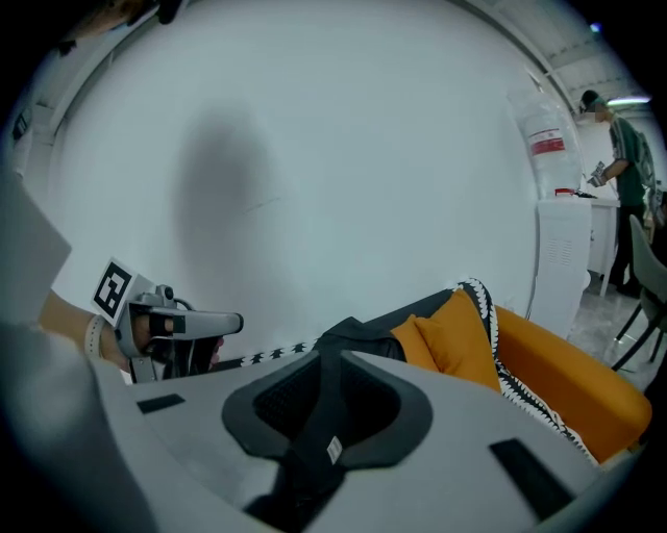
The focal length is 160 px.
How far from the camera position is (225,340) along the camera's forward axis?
399 mm

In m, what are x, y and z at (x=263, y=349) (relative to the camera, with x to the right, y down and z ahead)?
(-0.208, 0.237, 0.410)

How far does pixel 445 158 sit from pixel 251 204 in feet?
1.779

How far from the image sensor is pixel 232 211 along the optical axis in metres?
0.331

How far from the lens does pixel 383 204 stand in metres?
0.361

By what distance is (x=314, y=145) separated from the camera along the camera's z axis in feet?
1.035

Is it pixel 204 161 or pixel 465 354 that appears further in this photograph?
pixel 204 161

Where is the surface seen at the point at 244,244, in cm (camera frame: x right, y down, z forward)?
(-21.8, -6.0, 35.1)

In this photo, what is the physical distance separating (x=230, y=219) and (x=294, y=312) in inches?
11.27

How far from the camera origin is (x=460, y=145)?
33.3 cm

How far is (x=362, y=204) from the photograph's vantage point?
35.7cm

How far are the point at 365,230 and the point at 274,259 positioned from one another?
23.0 cm

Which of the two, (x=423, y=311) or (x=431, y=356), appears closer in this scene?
(x=431, y=356)

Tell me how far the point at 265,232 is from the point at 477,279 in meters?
0.676

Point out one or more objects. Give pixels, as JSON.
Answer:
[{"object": "black strap", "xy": [318, 451]}]

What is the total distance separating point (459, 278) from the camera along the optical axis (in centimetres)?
42.3

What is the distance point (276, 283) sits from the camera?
0.378 m

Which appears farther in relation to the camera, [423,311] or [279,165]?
[423,311]
